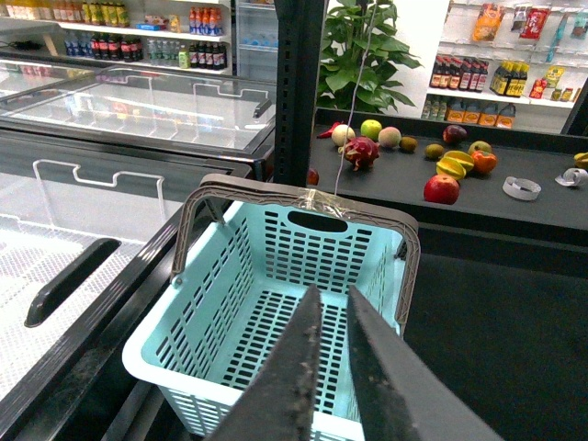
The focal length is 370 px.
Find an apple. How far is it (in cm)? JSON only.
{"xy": [442, 188], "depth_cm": 103.3}
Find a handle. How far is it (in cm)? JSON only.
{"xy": [68, 280], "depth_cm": 48.7}
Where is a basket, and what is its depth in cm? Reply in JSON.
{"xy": [282, 239], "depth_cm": 69.5}
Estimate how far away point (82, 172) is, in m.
0.875
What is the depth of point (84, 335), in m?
0.421
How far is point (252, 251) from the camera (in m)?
0.701
